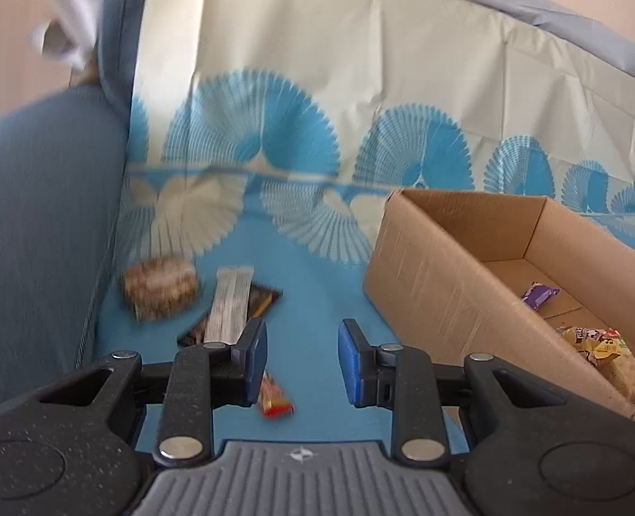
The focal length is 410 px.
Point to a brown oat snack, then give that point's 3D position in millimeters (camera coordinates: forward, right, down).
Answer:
(159, 285), at (381, -154, 29)

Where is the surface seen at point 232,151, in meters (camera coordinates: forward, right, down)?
(0.535, -0.115, -0.142)

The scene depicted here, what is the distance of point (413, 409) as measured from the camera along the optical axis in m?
0.076

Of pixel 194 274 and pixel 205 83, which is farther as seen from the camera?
pixel 205 83

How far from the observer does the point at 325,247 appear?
0.556 meters

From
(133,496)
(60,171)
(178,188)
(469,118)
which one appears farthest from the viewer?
(469,118)

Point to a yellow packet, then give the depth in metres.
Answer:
(600, 346), 0.332 metres

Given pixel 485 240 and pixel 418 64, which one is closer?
pixel 485 240

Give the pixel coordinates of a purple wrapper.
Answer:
(539, 295)

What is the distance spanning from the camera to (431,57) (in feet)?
2.204

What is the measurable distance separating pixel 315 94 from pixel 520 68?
498 mm

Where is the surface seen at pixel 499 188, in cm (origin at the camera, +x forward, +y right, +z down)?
(78.1, 37.5, -13.8)

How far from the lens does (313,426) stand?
30.1 centimetres

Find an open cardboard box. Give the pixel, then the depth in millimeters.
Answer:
(428, 280), 369 millimeters

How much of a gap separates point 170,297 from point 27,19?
0.700 m

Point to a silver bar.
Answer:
(228, 308)

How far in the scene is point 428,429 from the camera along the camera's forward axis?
6.9cm

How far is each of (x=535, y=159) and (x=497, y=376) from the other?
888 mm

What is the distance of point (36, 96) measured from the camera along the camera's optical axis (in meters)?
0.651

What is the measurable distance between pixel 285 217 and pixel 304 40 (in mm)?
291

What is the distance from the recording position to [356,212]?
2.047 ft

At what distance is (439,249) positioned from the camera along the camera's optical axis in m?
0.351

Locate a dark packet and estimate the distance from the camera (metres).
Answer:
(261, 299), 0.406 metres
